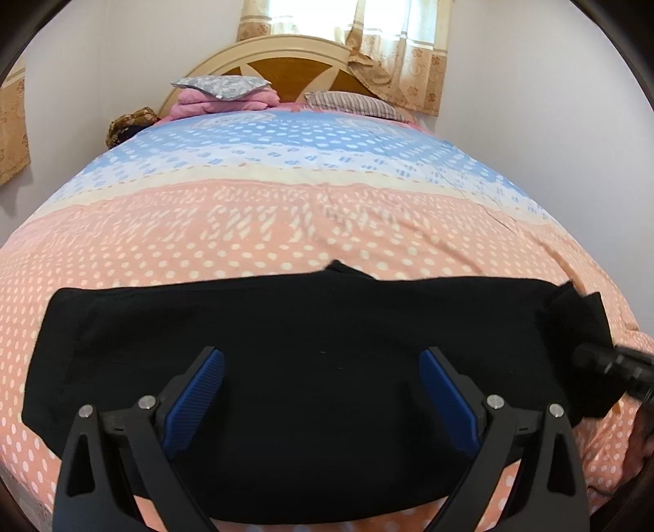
Question: Find a striped pillow. Give the pixel, then the depth in m.
Answer: column 352, row 102, 1.243 m

Question: Tell me the distance from the viewpoint to pixel column 439, row 260. I need it in m.
Answer: About 0.234 m from the camera.

Question: Could you work out the distance between pixel column 331, row 170 and the bed located at column 327, row 213? I need it in m.
Answer: They're about 0.162 m apart.

